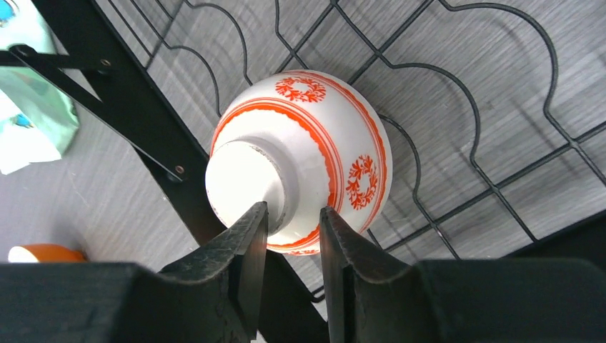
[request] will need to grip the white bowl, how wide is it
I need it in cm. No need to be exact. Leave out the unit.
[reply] 9
